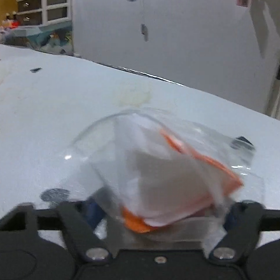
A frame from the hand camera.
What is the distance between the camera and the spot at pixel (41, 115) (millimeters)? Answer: 269 mm
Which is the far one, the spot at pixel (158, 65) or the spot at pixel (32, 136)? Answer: the spot at pixel (158, 65)
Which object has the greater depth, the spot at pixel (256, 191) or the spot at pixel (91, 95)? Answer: the spot at pixel (91, 95)
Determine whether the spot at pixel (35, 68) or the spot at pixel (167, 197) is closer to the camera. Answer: the spot at pixel (167, 197)
